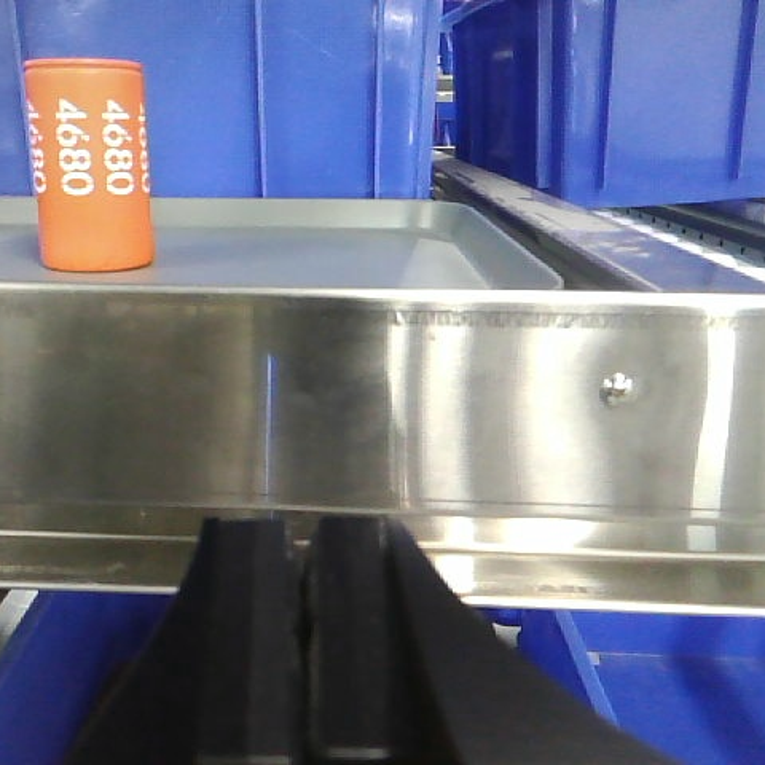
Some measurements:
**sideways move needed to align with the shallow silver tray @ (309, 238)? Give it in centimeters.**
right by 1 centimeter

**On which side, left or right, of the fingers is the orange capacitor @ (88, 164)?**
left

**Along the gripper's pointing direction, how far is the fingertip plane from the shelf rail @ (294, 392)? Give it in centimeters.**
9 centimeters

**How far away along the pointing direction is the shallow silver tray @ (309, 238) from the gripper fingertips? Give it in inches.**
12 inches

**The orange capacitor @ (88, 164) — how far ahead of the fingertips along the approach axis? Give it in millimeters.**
211 millimeters

